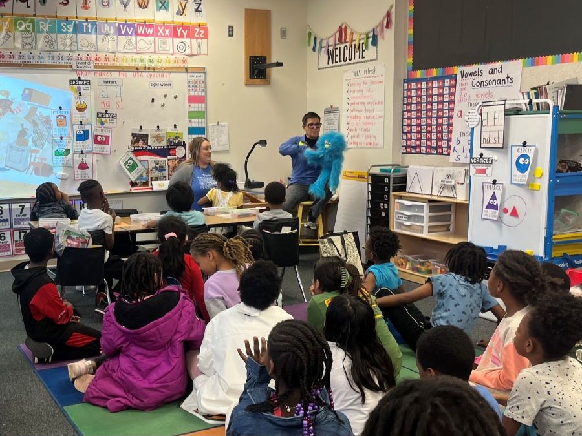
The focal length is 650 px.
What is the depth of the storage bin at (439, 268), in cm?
577.7
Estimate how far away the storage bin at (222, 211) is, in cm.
556.2
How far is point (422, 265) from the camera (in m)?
5.941
